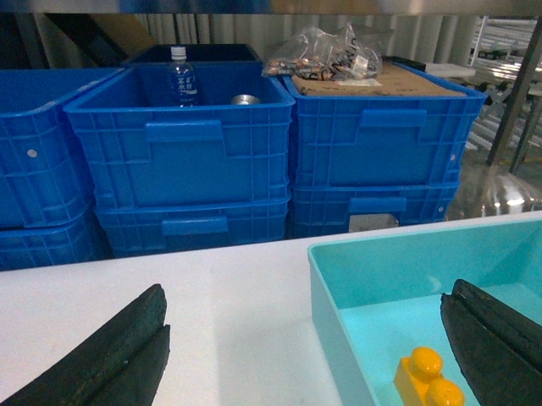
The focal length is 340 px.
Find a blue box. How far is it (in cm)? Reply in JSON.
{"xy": [155, 152], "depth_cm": 49.4}
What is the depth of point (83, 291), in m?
0.456
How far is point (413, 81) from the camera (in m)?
0.715
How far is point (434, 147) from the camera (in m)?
0.591
